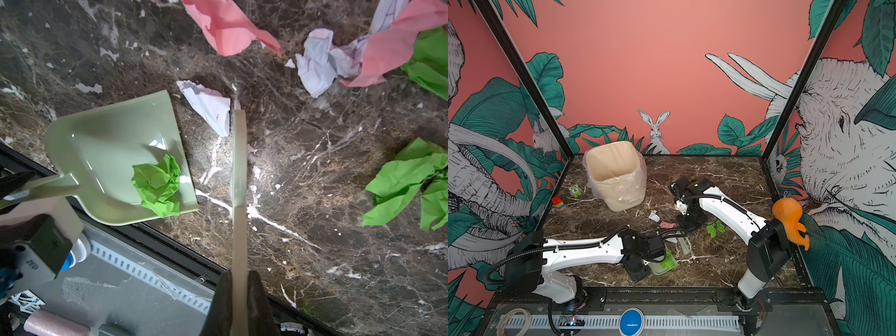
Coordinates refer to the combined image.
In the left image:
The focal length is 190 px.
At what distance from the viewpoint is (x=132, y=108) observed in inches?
7.93

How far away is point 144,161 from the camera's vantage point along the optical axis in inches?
8.87

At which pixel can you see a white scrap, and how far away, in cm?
[206,109], 18.1 cm

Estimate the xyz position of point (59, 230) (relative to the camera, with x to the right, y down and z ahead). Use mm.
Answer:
(-105, 38, 128)

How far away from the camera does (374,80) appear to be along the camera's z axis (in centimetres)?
12.9

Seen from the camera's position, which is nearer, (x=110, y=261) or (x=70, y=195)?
(x=70, y=195)

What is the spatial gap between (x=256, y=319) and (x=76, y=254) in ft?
1.15

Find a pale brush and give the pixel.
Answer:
(239,163)

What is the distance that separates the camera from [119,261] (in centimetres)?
33.2

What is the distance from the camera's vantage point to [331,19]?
138 millimetres

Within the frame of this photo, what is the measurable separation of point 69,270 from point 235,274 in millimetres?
449

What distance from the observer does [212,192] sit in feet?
0.76

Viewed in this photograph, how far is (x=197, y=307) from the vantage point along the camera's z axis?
340mm

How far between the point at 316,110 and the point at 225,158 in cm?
9.9

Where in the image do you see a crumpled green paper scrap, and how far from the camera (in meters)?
(158, 186), 0.203 meters

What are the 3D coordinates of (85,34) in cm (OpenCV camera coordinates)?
(-12.6, -11.5, 18.9)

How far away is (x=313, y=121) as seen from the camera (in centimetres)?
17.0

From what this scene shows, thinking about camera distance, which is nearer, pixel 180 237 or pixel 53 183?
pixel 53 183

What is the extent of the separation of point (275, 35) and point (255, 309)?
0.566 feet

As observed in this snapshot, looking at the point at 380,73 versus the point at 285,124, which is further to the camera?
the point at 285,124
